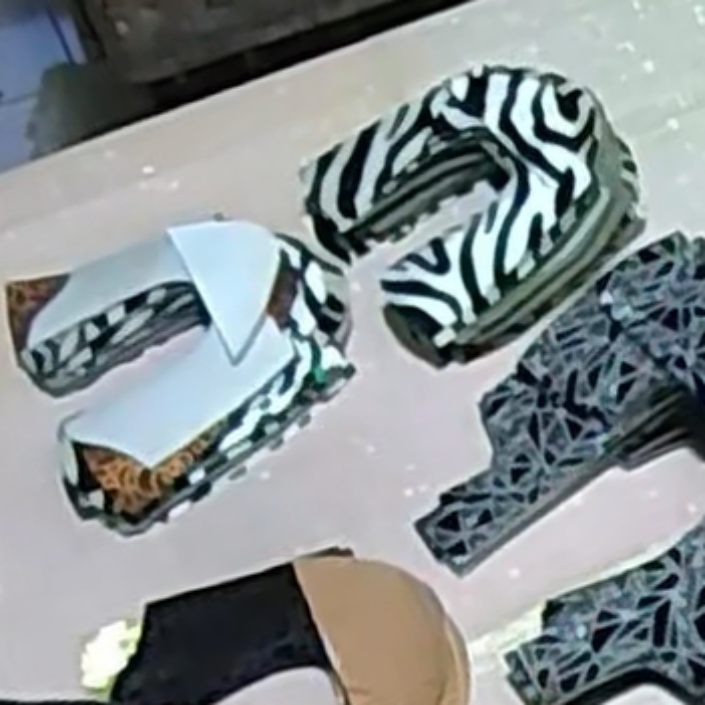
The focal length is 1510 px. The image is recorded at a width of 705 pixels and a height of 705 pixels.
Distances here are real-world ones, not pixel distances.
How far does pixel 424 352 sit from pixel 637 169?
18.2 cm

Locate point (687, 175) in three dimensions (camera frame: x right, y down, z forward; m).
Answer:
(0.191, -0.100, 0.846)

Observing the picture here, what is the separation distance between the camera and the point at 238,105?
943 millimetres

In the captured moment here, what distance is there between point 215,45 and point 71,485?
1.251 ft

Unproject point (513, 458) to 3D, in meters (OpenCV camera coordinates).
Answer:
(0.075, 0.049, 0.703)

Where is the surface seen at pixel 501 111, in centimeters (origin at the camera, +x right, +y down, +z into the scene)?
(8.0, -13.0, 80.6)

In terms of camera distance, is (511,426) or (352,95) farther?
(352,95)

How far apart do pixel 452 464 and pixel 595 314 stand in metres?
0.098

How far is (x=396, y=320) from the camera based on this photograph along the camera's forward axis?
2.565 feet

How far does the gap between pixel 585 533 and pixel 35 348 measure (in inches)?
11.64

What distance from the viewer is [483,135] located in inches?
32.28

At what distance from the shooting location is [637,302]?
68.6 cm

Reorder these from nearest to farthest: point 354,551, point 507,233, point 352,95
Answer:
point 354,551 → point 507,233 → point 352,95

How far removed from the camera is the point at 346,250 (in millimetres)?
839

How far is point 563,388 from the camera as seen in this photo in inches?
27.60

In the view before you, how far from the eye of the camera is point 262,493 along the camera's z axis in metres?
0.735

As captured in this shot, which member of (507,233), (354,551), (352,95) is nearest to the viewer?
(354,551)

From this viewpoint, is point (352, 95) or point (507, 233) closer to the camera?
point (507, 233)

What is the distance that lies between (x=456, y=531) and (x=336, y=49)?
384mm

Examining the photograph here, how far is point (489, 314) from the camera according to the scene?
750 millimetres

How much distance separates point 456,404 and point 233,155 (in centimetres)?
23.8

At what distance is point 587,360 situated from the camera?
69.6 cm
